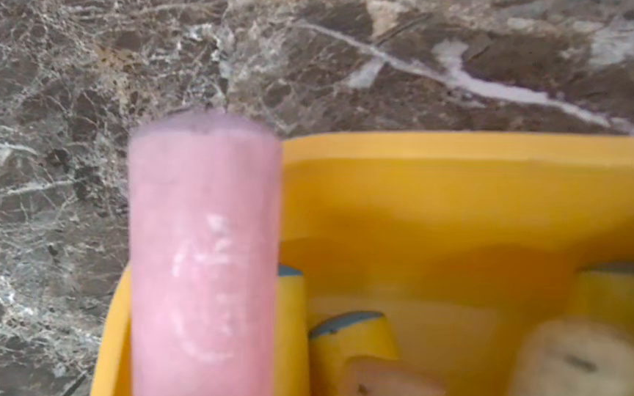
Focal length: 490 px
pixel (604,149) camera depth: 12 centimeters.
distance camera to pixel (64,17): 22 centimeters.
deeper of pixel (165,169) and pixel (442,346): Pixel (442,346).
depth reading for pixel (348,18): 21 centimeters.
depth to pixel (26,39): 22 centimeters.
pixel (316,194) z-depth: 12 centimeters.
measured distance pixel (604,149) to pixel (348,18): 12 centimeters.
